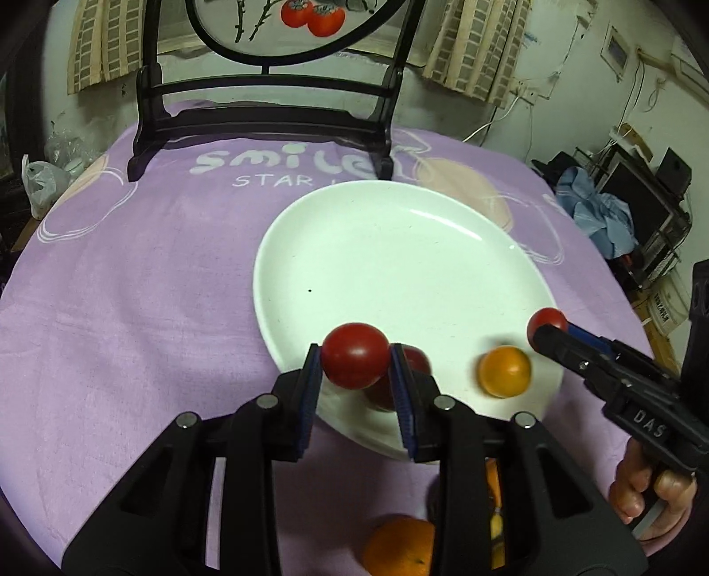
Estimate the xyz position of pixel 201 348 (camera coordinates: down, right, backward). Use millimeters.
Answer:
(43, -97, -151)

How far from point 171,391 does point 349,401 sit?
109 mm

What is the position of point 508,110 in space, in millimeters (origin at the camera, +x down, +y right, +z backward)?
(-728, 657, -850)

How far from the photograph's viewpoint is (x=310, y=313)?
18.3 cm

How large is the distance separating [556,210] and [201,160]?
60.4 cm

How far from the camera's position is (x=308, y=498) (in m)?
0.111

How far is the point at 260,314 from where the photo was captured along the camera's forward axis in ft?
0.464

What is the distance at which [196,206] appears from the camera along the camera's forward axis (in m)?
0.224

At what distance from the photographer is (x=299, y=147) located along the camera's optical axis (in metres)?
0.332

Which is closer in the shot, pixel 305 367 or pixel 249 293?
pixel 305 367

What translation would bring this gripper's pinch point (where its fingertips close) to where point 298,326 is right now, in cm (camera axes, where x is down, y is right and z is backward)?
(-0.6, -3.6, -4.1)

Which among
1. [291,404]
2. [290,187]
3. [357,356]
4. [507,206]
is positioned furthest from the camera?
[507,206]

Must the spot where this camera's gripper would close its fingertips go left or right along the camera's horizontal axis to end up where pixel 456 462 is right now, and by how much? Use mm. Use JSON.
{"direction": "right", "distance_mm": 25}

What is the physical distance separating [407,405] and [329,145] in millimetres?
360

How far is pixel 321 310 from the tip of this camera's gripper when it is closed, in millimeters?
62

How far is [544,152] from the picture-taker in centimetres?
101.7

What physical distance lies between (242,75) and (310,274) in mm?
283

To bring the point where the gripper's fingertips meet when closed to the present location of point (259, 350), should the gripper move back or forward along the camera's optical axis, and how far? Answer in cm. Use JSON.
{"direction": "forward", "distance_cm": 3.1}

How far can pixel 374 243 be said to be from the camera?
0.786 ft

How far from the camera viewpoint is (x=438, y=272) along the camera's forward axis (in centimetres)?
23.7

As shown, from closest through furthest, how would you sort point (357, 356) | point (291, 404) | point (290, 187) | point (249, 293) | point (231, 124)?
point (291, 404) → point (357, 356) → point (249, 293) → point (290, 187) → point (231, 124)

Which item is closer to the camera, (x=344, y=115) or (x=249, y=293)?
(x=249, y=293)

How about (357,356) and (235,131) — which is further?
(235,131)

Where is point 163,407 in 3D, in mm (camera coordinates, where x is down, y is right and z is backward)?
(75, -114, -119)

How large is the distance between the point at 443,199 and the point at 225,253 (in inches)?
8.67

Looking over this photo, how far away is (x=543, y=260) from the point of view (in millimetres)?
295

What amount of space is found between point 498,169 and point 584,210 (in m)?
0.704
